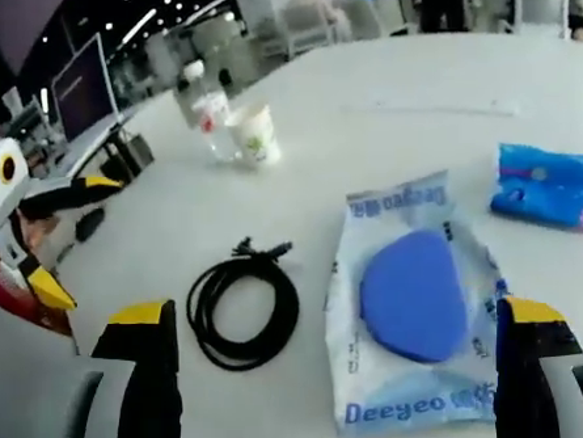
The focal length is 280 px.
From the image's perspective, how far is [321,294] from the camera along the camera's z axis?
0.22m

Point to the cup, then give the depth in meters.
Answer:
(257, 134), 0.366 meters

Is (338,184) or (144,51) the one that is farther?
(144,51)

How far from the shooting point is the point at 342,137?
1.269ft

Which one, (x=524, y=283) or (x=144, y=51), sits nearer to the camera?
(x=524, y=283)

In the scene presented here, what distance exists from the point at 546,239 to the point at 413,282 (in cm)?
12.6

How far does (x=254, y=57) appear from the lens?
3662 millimetres

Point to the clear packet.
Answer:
[414, 312]

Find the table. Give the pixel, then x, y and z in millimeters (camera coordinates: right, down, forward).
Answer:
(434,84), at (256, -242, 414)

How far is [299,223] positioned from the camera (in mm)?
293

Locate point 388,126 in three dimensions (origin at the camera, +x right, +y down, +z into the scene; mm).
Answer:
(137, -131, 365)

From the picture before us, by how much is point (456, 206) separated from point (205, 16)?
5871 millimetres

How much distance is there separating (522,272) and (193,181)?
0.48 meters

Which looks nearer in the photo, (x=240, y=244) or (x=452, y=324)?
(x=452, y=324)

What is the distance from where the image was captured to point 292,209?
314 mm

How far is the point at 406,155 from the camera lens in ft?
1.00

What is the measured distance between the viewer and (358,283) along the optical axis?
204 millimetres

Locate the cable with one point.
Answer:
(244, 304)

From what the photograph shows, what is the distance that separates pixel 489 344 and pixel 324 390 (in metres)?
0.11

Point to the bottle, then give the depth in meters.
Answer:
[211, 114], 0.401 meters

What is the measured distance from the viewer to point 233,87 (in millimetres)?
4305

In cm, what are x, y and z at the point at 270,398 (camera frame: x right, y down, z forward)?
(-2.0, 13.1, 17.4)
